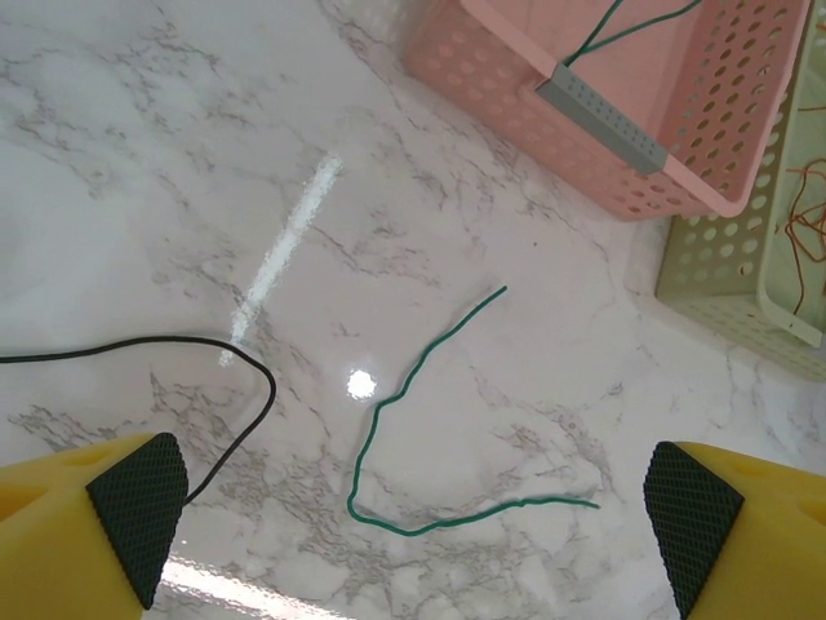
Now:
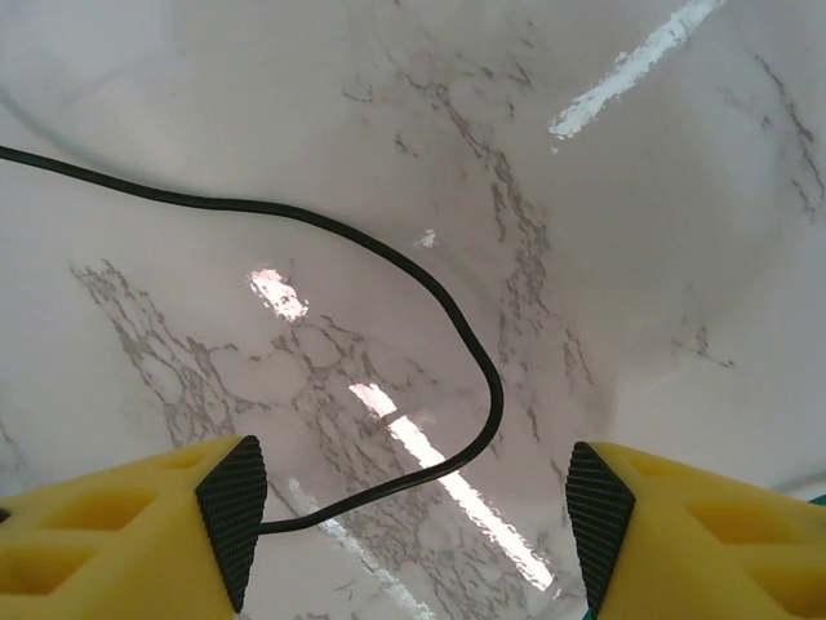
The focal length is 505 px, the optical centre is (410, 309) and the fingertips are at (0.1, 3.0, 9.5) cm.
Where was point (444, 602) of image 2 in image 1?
[293, 512]
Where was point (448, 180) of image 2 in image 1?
[214, 302]
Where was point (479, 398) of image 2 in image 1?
[264, 389]
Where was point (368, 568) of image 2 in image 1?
[246, 515]
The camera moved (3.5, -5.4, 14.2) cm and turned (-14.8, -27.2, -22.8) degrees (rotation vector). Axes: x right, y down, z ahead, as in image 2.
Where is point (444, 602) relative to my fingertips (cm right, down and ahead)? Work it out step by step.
Same point in image 1: (293, 512)
Lens distortion: small
Without the rotation = (293, 512) rotated by (14.8, 27.2, 22.8) degrees = (492, 361)
Parallax in y = 361 - 602 = -241 px
Pixels from centre = 361 - 309 = 52 px
Depth = (focal length × move down - pixels from centre × move ahead) / parallax = (505 × (-5.4) - 52 × 14.2) / (-241) = (-2727 - 738.4) / (-241) = -3465.4 / (-241) = 14.4 cm
Right of the camera = (x - centre x) × depth / focal length = (444 - 410) × 14.4 / 505 = 1.0 cm
Down from the camera = (y - centre y) × depth / focal length = (602 - 309) × 14.4 / 505 = 8.4 cm
From the fingertips = (right, down, depth) - fingertips = (1.0, 8.4, 14.4) - (0.1, 3.0, 9.5) = (0.9, 5.4, 4.9) cm
Between the fingers? no
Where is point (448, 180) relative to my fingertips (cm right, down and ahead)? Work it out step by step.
Same point in image 1: (214, 302)
Lens distortion: too large to triangulate
Depth ≈ 11.0 cm
Right of the camera = (x - centre x) × depth / focal length = (448 - 410) × 11.0 / 505 = 0.8 cm
Down from the camera = (y - centre y) × depth / focal length = (180 - 309) × 11.0 / 505 = -2.8 cm
From the fingertips = (right, down, depth) - fingertips = (0.8, -2.8, 11.0) - (0.1, 3.0, 9.5) = (0.7, -5.8, 1.5) cm
Between the fingers? no
